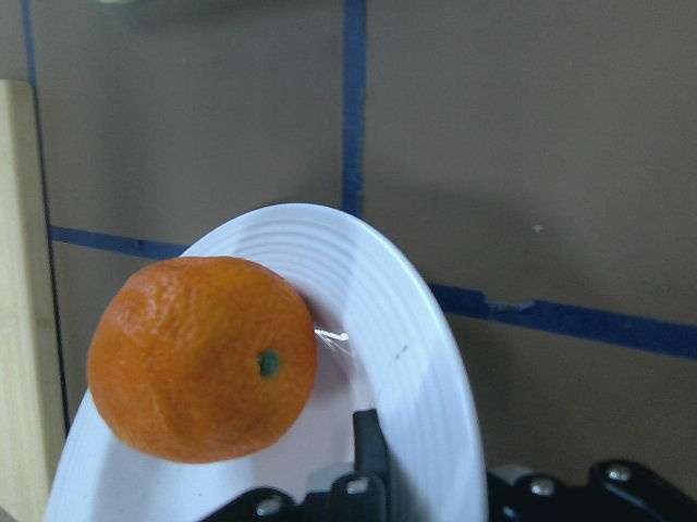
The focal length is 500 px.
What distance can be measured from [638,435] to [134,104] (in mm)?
265

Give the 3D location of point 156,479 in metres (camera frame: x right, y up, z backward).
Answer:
(-0.092, -0.103, -0.232)

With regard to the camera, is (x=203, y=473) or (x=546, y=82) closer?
(x=546, y=82)

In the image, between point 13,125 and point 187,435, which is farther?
point 13,125

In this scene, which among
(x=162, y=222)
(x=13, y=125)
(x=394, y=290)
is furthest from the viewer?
(x=13, y=125)

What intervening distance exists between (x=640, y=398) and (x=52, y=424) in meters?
0.374

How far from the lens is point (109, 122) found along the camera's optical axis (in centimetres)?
27.6

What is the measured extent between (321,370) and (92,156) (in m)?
0.200

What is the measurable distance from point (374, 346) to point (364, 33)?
11.3 centimetres

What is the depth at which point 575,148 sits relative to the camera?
0.150 metres

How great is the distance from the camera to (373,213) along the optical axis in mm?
192

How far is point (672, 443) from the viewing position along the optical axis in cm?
14.8

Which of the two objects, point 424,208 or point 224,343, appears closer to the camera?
point 224,343

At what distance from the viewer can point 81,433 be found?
0.231 meters

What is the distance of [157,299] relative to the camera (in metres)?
0.152

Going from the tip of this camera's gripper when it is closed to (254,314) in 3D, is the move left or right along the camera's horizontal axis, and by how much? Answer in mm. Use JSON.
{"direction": "left", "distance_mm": 43}

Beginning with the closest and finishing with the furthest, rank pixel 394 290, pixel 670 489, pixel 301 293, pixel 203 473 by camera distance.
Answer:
pixel 670 489 < pixel 394 290 < pixel 301 293 < pixel 203 473

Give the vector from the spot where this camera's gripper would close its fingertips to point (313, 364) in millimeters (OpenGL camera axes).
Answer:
(-26, 22, -18)

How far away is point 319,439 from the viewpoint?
186 mm

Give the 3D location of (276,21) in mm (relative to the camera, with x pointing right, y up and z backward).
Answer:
(-32, 96, -203)

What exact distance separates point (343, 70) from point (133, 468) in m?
0.197

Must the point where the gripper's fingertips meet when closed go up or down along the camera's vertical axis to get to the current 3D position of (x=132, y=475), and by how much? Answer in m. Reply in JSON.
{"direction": "down", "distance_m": 0.040}

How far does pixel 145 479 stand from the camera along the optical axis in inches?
9.08

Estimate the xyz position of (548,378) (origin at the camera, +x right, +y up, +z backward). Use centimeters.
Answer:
(6.3, -4.0, -16.5)

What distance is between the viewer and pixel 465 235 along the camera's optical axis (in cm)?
17.3

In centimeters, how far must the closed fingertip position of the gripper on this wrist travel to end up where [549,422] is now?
5.4

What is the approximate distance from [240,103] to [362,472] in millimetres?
165
